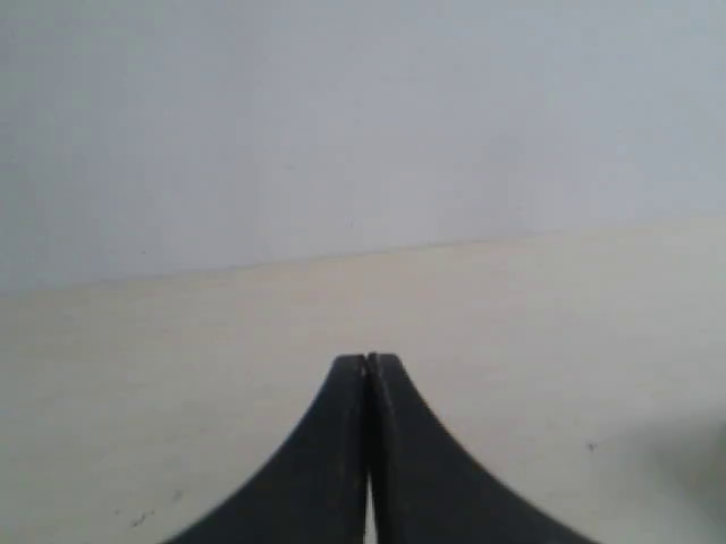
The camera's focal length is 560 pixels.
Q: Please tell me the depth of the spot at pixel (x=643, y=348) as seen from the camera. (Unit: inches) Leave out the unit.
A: 20.8
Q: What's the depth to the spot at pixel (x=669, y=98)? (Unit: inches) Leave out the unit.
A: 30.7
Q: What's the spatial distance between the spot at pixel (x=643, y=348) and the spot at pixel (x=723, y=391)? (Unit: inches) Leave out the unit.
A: 2.9
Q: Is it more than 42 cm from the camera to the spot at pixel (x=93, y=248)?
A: yes
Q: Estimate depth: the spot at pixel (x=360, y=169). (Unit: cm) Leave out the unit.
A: 68.0
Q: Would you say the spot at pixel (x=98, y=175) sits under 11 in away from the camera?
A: no
